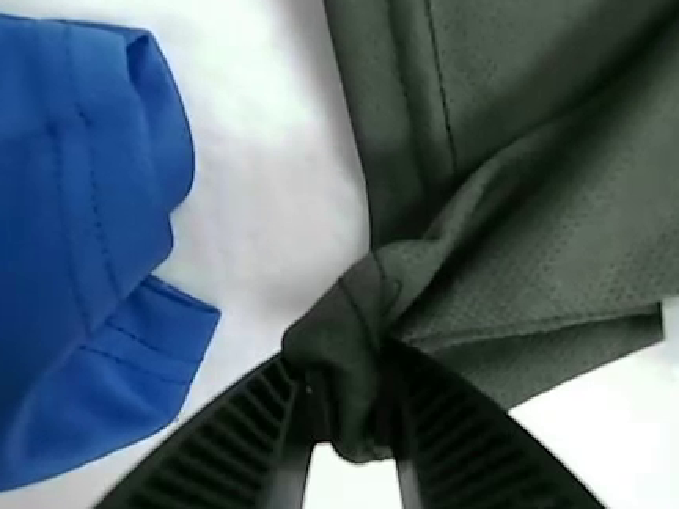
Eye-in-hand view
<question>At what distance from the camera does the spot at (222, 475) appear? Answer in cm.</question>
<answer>~9.6 cm</answer>
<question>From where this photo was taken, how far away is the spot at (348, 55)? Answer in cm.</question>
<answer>~12.7 cm</answer>
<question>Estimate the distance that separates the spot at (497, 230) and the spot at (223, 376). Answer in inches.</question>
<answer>~2.7 in</answer>
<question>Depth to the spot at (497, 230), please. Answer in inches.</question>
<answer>~5.0 in</answer>
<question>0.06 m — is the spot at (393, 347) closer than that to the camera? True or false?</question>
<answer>false</answer>
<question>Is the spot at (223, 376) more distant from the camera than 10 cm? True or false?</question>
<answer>true</answer>
